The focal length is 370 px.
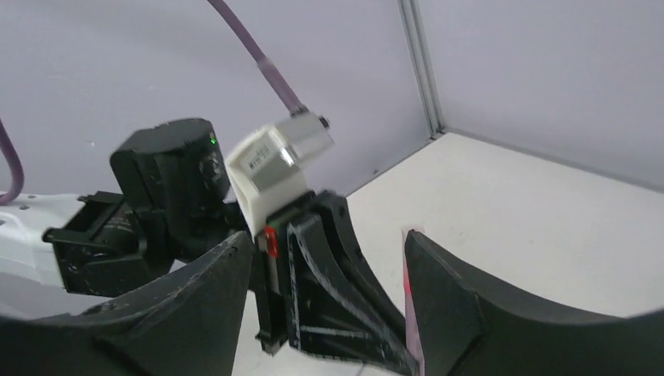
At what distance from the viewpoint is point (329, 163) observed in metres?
0.839

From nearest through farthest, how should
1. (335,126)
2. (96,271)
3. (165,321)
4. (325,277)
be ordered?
(165,321), (325,277), (96,271), (335,126)

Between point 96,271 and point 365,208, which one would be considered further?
point 365,208

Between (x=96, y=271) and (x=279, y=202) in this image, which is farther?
(x=96, y=271)

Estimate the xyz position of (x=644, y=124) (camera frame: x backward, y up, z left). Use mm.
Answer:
(-501, 87, -429)

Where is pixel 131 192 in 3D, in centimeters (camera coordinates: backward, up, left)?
(-25.6, -0.3, 14.1)

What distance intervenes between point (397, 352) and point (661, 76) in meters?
0.498

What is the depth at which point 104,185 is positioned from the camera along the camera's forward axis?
0.637m

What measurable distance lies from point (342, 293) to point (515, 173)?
536 millimetres

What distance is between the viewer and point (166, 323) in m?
0.071

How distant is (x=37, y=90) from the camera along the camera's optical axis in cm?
54.8

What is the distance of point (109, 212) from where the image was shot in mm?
293

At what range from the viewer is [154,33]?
0.592 meters

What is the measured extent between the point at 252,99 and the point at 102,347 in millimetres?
690

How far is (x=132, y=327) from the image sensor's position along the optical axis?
0.198 ft

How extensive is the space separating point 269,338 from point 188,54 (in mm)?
546

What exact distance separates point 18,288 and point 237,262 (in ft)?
2.410

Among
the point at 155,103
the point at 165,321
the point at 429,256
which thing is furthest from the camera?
the point at 155,103

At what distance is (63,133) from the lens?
58.2 cm

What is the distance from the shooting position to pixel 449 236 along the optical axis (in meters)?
0.574

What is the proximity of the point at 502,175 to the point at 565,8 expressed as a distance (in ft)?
0.881

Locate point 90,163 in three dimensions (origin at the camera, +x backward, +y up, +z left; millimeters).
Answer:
(-615, 41, 408)

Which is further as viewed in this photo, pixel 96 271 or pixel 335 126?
pixel 335 126
